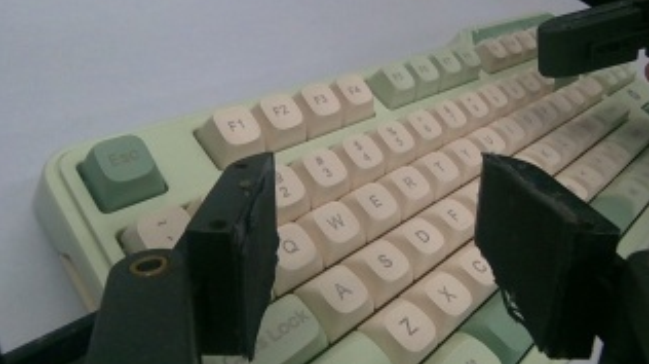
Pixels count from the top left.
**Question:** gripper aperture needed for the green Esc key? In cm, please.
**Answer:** 1.9 cm

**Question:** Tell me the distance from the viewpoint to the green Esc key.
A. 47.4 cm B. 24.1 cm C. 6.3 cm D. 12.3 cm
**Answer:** D

